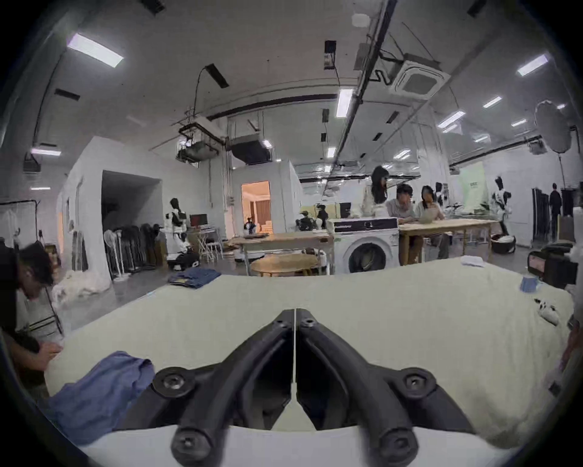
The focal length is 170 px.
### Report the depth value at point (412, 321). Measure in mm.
Approx. 393 mm

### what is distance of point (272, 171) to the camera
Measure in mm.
Approx. 6263 mm

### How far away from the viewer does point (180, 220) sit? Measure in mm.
Approx. 3171 mm

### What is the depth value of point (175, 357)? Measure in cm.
Approx. 30.1 cm

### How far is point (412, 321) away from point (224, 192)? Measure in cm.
Approx. 634.6 cm

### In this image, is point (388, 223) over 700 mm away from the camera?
Yep

